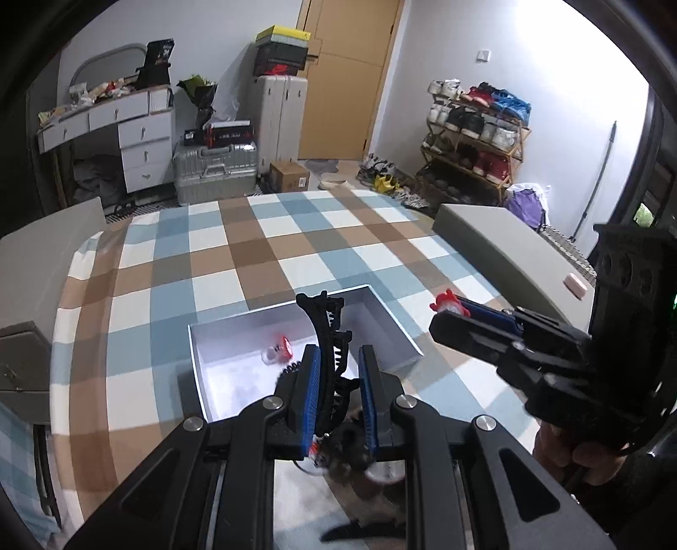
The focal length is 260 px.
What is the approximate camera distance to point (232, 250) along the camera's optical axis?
1.208 ft

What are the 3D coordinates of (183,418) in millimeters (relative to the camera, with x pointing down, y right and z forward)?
(118, -142, 186)

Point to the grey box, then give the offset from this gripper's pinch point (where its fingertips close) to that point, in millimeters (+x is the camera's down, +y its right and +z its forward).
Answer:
[398,334], offset (7, 55, 105)

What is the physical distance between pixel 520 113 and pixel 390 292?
137.6 centimetres

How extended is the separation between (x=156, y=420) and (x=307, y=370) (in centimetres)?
19.7

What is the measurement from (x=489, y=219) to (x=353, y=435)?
59.5 centimetres

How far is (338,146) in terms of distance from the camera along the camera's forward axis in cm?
212.7

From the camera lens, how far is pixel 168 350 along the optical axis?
0.231m

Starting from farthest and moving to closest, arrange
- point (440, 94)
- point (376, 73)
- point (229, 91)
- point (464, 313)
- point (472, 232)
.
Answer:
point (376, 73), point (229, 91), point (440, 94), point (472, 232), point (464, 313)

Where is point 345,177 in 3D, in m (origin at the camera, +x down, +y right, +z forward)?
(-0.854, 0.051, 1.869)

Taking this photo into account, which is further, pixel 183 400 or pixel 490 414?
pixel 490 414

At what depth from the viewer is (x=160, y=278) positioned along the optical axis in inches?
11.77

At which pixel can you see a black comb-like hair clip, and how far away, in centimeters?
(328, 339), 12.9 centimeters

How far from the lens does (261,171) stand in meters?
1.474

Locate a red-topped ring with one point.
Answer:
[277, 351]

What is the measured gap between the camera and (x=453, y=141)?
4.556ft

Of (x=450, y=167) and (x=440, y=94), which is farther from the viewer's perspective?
(x=450, y=167)

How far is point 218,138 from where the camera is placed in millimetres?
1067

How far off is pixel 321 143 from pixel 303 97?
2.594ft

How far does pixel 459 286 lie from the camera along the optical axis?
0.406 metres
